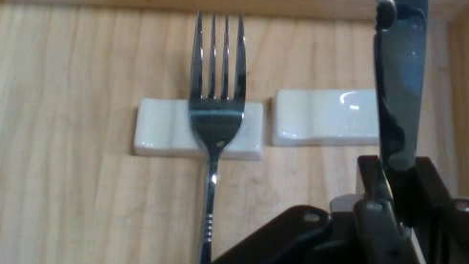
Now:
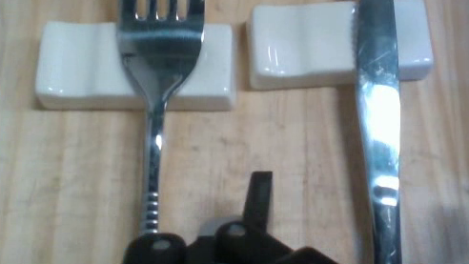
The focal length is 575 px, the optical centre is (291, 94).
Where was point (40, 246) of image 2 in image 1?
[132, 247]
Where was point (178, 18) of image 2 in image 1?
[228, 98]
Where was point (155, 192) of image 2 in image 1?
[211, 214]
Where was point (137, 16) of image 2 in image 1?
[202, 97]
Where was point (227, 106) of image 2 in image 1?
[258, 157]
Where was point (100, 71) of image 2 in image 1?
[176, 133]
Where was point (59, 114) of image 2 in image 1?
[146, 159]
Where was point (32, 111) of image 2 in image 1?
[128, 156]
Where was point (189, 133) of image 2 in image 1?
[231, 175]
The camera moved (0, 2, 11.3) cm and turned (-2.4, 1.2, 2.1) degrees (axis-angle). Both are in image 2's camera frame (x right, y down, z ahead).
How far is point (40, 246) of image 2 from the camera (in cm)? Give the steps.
Same point in image 1: (132, 247)
Lens distortion: small
Corrected for the turn = (132, 247) rotated by (2.4, -1.2, -2.1) degrees = (126, 228)
Disparity in x = 126 - 40 = 86 px
Pixels from centre = 126 - 291 = -165 px
Depth = (focal length * move right - pixels from centre * move ahead) / disparity = (575 * 0 - (-165) * 11.3) / 86 = (0 - (-1864.5)) / 86 = 1864.5 / 86 = 21.7 cm
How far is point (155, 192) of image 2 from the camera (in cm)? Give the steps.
Same point in image 1: (211, 214)
Lens distortion: small
Corrected for the turn = (211, 214) rotated by (2.4, -1.2, -2.1) degrees = (203, 192)
Disparity in x = 203 - 155 = 48 px
Pixels from centre = 203 - 291 = -88 px
Depth = (focal length * move right - pixels from centre * move ahead) / disparity = (575 * 0 - (-88) * 11.3) / 48 = (0 - (-994.4)) / 48 = 994.4 / 48 = 20.7 cm
